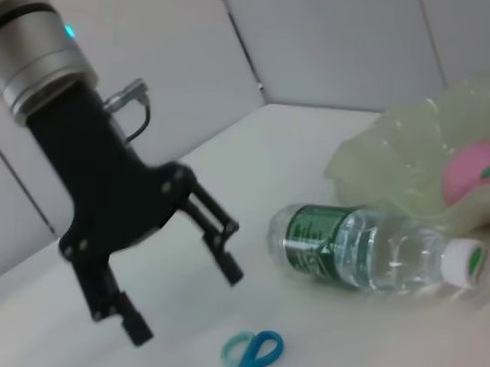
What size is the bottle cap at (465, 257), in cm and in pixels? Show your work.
Real size: about 3.2 cm
Endpoints: (465, 239), (465, 287)
Size in pixels = 287 - 239 = 48 px
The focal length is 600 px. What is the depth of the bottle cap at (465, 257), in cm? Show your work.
Depth = focal length * real size / size in pixels = 600 * 3.2 / 48 = 40.0 cm
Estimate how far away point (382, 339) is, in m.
0.423
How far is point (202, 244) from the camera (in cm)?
67.4
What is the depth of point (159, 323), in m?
0.575
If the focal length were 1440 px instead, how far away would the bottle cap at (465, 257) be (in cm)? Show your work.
Depth = focal length * real size / size in pixels = 1440 * 3.2 / 48 = 96.0 cm
